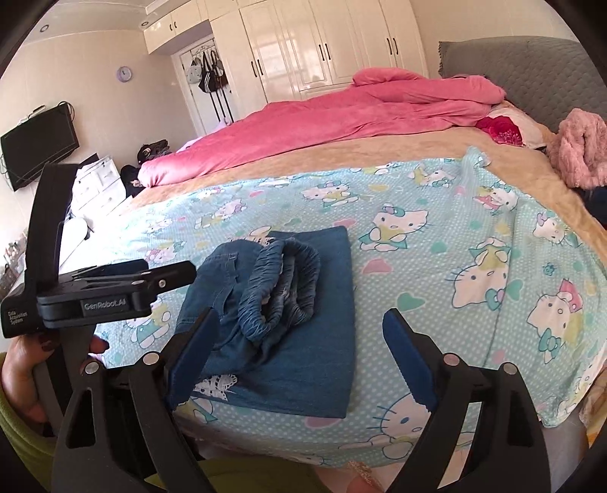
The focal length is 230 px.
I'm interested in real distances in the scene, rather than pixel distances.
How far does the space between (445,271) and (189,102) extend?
3.93m

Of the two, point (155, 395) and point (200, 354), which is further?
point (200, 354)

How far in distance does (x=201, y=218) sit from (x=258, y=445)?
1.583ft

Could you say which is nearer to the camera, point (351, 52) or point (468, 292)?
point (468, 292)

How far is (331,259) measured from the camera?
0.27m

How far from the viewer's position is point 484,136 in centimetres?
61.5

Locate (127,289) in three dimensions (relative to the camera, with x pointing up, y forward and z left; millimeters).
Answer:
(-22, 99, 94)

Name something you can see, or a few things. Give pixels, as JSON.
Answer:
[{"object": "wall TV", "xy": [38, 148]}]

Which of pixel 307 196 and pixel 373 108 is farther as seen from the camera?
pixel 373 108

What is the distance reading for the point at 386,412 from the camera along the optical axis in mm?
149

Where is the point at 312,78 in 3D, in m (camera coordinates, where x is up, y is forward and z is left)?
(1.963, 2.140, -0.128)

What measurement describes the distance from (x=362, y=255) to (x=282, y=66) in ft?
9.05

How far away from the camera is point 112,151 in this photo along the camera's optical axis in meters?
1.60

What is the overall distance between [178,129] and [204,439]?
3.55 m

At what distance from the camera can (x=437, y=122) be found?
73.2 cm

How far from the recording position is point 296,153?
2.507 ft

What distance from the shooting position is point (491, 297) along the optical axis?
6.88 inches

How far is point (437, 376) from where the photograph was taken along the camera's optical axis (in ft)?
0.20
